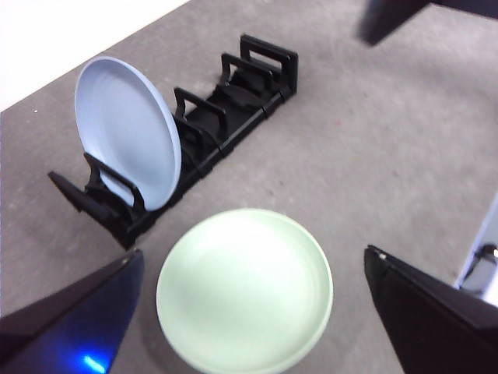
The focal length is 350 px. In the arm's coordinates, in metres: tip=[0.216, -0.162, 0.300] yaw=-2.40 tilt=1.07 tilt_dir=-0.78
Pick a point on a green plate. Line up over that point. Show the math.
Green plate: at (245, 289)
Going straight down, the gripper lands: below the image
Error right in the image: about -0.037 m
Error up in the image: about 0.115 m
Image right, in the arm's axes = (cos(yaw), sin(yaw)) = (cos(-2.40), sin(-2.40)) = (-0.737, -0.675)
Image up, in the arm's axes = (-sin(yaw), cos(yaw)) = (0.675, -0.737)
Move = error right * image right + error up * image up = -0.037 * (-0.737, -0.675) + 0.115 * (0.675, -0.737) = (0.105, -0.060) m
Goal = tip + move = (0.216, -0.162) + (0.105, -0.060) = (0.321, -0.222) m
Distance to move = sqrt(0.105^2 + (-0.060)^2) = 0.121 m
Lined up before the move (within 0.02 m)? 0.121 >= 0.02, so no
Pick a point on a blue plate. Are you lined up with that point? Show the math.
Blue plate: at (128, 128)
Going straight down, the gripper lands: below the image
Error right in the image: about -0.182 m
Error up in the image: about 0.299 m
Image right, in the arm's axes = (cos(yaw), sin(yaw)) = (cos(-2.40), sin(-2.40)) = (-0.737, -0.675)
Image up, in the arm's axes = (-sin(yaw), cos(yaw)) = (0.675, -0.737)
Move = error right * image right + error up * image up = -0.182 * (-0.737, -0.675) + 0.299 * (0.675, -0.737) = (0.336, -0.098) m
Goal = tip + move = (0.216, -0.162) + (0.336, -0.098) = (0.552, -0.260) m
Distance to move = sqrt(0.336^2 + (-0.098)^2) = 0.350 m
Lined up (within 0.02 m)? 0.350 >= 0.02, so no
